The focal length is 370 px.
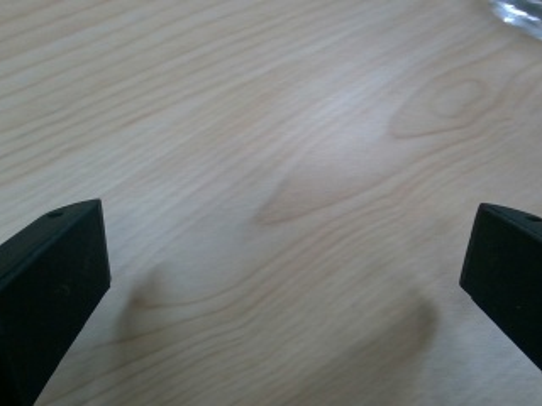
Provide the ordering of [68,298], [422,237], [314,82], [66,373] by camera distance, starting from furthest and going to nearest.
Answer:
[314,82] → [422,237] → [66,373] → [68,298]

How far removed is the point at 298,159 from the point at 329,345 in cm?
5.9

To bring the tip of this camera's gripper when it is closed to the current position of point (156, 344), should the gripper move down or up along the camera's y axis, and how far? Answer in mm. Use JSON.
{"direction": "down", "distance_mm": 31}

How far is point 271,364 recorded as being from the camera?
99 millimetres

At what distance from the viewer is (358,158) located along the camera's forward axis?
4.98 inches

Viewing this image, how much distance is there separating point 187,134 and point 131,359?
0.241 feet

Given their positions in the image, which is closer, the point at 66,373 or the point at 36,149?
the point at 66,373

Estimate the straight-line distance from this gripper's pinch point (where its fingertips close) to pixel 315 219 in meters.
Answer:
0.01

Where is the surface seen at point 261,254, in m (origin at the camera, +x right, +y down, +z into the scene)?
(-0.003, 0.016, 0.111)

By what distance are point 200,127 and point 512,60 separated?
125 mm

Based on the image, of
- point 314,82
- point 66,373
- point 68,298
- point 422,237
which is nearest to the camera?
point 68,298

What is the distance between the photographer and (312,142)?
128 mm

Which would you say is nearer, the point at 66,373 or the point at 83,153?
the point at 66,373

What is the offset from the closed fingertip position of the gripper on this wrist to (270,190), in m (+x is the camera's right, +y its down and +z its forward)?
(-0.004, -0.012, 0.006)

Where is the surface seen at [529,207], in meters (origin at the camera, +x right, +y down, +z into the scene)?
(0.083, 0.001, 0.122)

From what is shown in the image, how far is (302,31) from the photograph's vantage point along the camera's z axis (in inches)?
5.93

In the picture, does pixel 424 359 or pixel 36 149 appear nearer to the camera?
pixel 424 359

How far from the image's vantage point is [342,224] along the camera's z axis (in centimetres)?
11.6

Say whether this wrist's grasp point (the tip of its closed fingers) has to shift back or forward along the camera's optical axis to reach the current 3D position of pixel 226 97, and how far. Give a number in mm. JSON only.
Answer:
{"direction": "forward", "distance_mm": 21}

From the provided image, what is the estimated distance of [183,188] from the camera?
0.12 metres

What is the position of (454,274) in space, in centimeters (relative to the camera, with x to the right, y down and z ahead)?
(5.4, 2.1, 11.1)

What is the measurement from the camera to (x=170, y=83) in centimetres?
13.6

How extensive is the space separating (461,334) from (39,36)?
0.18m

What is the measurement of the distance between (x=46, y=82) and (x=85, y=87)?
0.62 inches

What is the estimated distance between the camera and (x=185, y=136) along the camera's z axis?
0.13 meters

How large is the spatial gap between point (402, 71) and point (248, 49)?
0.198 ft

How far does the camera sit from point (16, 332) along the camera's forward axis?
5.7 cm
